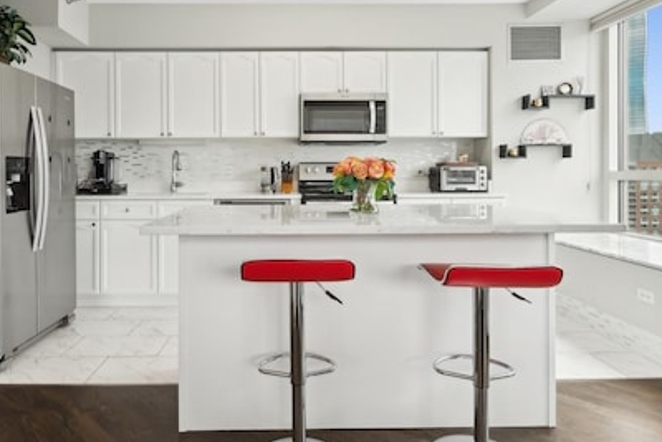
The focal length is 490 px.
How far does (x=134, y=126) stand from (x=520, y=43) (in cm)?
374

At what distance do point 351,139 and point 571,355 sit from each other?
2.44 metres

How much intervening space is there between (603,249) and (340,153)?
237cm

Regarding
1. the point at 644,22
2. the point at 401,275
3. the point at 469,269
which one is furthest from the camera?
the point at 644,22

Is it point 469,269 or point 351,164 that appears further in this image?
point 351,164

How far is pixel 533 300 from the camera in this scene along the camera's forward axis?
237 cm

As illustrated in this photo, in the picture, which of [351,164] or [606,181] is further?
[606,181]

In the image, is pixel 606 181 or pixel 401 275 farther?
pixel 606 181

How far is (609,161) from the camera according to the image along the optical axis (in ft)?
15.7

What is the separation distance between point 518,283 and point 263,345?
112 cm

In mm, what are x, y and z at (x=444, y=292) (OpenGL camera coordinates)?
(507, -318, -2329)

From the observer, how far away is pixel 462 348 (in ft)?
7.70

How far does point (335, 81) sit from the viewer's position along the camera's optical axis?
4.61 m

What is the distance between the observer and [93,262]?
4.15 metres

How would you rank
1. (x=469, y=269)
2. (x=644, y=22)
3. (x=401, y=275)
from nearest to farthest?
1. (x=469, y=269)
2. (x=401, y=275)
3. (x=644, y=22)

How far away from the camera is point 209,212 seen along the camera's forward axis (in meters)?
2.46

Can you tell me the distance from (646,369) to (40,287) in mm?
3886

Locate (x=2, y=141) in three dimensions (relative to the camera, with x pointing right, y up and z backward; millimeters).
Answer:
(-1971, 475, -2726)

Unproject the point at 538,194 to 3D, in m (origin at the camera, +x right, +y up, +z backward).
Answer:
(1.95, 0.27, -4.85)

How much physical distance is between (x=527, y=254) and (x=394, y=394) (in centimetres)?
88

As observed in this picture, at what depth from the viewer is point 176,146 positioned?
4756 millimetres

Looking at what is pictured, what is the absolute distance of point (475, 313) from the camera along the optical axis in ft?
6.49

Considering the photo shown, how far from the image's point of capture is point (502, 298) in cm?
236
